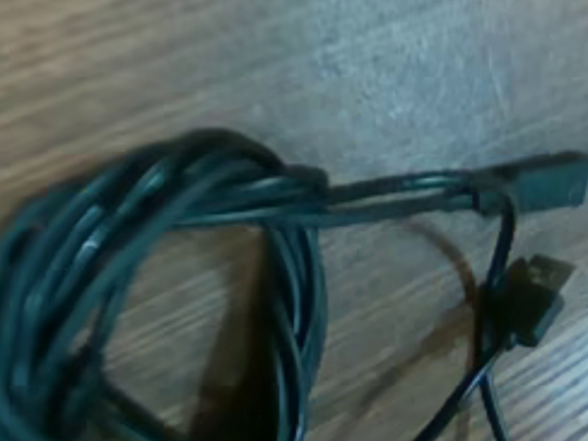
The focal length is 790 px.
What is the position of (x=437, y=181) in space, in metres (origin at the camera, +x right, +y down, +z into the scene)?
(0.036, -0.010, 0.211)

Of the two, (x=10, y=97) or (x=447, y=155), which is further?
(x=447, y=155)

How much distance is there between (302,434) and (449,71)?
0.329ft

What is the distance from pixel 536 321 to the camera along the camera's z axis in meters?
0.211

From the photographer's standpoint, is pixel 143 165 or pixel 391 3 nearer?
pixel 143 165

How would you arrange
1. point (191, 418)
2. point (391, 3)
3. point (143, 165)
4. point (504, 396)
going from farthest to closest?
point (504, 396)
point (391, 3)
point (191, 418)
point (143, 165)

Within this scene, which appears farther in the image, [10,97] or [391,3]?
[391,3]

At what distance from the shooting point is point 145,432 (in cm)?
16.6

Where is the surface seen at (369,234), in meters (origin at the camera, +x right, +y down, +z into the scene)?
(0.018, 0.004, 0.203)

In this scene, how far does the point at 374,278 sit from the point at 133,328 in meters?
0.064

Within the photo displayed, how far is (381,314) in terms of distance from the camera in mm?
205

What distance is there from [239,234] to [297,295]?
0.064 ft

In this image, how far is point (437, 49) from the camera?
21.0cm

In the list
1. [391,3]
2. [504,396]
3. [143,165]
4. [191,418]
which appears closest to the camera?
[143,165]

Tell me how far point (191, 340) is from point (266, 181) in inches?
1.62

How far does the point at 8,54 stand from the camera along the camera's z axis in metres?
0.157

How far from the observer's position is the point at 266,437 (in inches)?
7.43

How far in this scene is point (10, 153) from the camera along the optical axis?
0.158 metres

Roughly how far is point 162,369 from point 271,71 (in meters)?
0.074

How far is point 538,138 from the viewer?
22.8 centimetres

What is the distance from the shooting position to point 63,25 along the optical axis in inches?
6.38

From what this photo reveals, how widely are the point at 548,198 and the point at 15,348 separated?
0.493ft

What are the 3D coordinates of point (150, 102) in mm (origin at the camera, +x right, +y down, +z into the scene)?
(-32, -26, 172)
